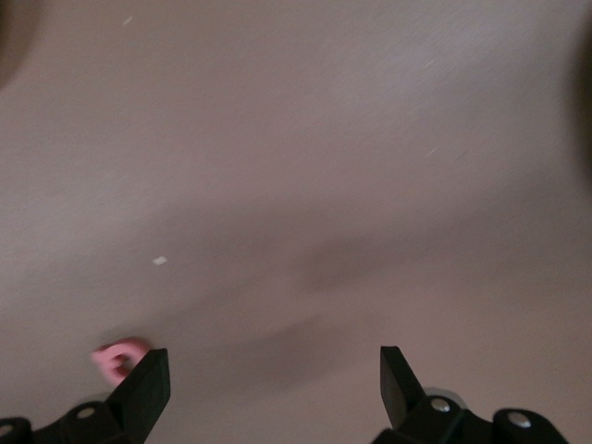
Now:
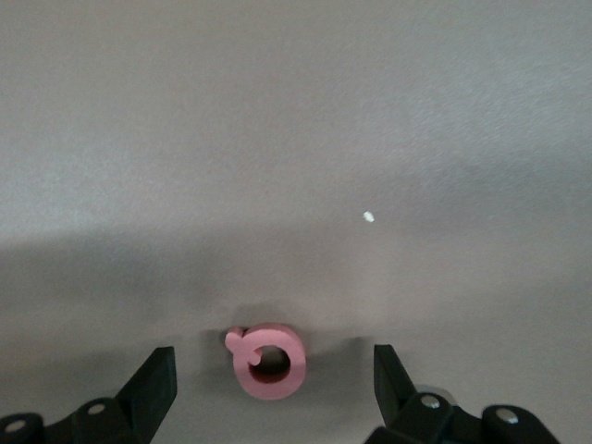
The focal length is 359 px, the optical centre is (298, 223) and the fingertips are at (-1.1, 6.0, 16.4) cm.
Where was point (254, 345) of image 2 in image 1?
[110, 355]
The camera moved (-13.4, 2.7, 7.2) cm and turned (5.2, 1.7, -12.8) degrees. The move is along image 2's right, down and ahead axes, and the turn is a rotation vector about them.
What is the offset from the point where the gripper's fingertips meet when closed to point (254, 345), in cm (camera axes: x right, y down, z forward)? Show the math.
Same point in image 1: (110, 355)
Lens distortion: small
Corrected for the turn = (110, 355) rotated by (-5.2, -1.7, 12.8) degrees = (60, 346)
Parallax in x = 60 - 254 = -194 px
Pixels from centre = 60 - 298 = -238 px
Depth = (focal length * move right - pixels from centre * move ahead) / parallax = (359 * (-13.4) - (-238) * 7.2) / (-194) = (-4810.6 - (-1713.6)) / (-194) = -3097 / (-194) = 16.0 cm
Right of the camera = (x - centre x) * depth / focal length = (254 - 298) * 16.0 / 359 = -2.0 cm
Down from the camera = (y - centre y) * depth / focal length = (345 - 223) * 16.0 / 359 = 5.4 cm
From the fingertips = (right, down, depth) - fingertips = (-2.0, 5.4, 16.0) - (-1.1, 6.0, 16.4) = (-0.9, -0.6, -0.4) cm
If I closed now, would that point be between the fingertips? yes
